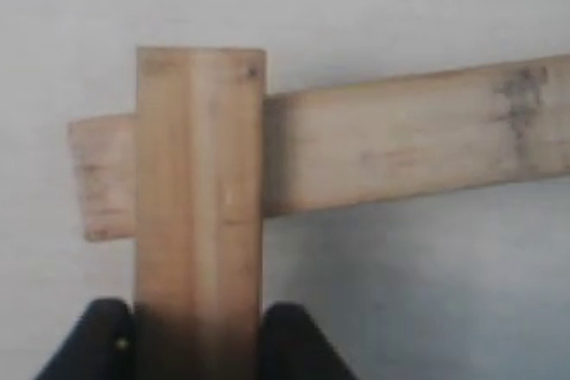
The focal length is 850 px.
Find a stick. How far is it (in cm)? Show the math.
Location: (199, 102)
Edge pixels: (138, 319), (257, 321)
Size in the image = sqrt((257 - 138)**2 + (321 - 319)**2) = 119 px
Actual size ~ 1.5 cm
Depth = focal length * actual size / size in the image = 850 * 1.5 / 119 = 10.7 cm
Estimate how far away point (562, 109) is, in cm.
11.1
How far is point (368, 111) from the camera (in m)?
0.112
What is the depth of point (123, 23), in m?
0.156
